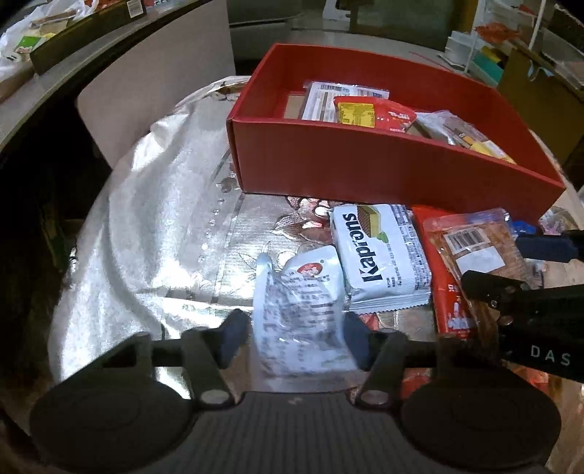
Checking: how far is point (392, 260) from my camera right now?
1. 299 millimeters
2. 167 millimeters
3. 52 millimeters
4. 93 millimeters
2.
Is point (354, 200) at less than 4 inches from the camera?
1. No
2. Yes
1.
